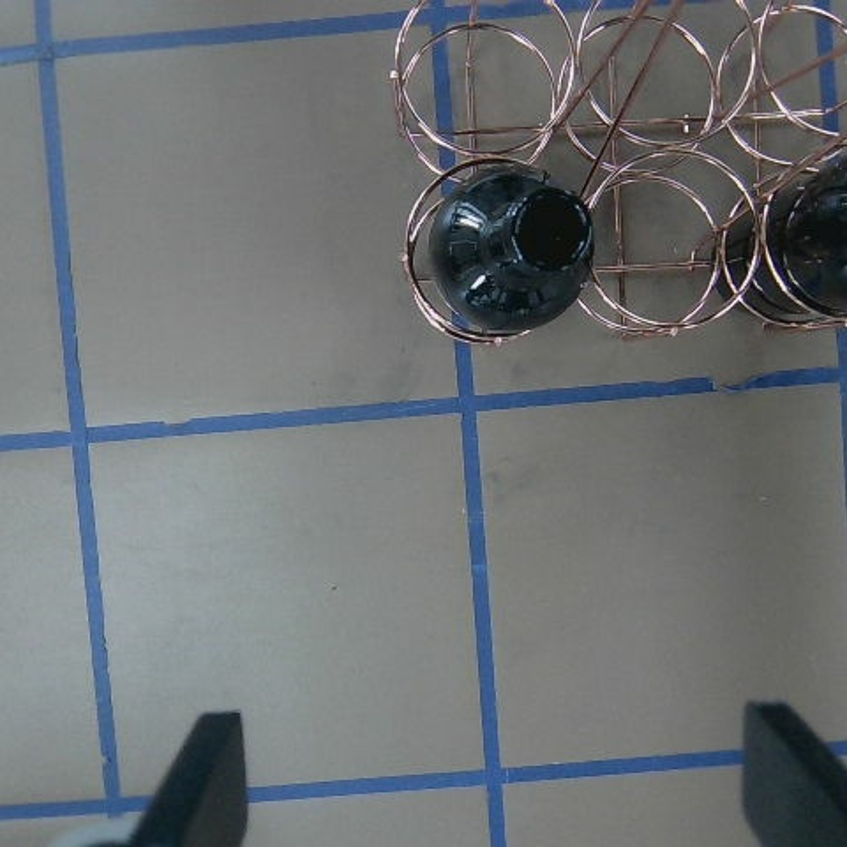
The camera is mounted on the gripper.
[request] Ignoring left-right and up-down, how far ahead of the fingers along the approach axis is the bottle at column 512, row 233 in cm?
[reply] Close to 11.0 centimetres.
[request] To center the gripper's aim on the bottle at column 512, row 233, which vertical direction in the camera picture?
[reply] Up in the wrist-cam view.
[request] Figure out whether the bottle at column 512, row 233 lies left or right of the hand.
[reply] Right, no doubt.
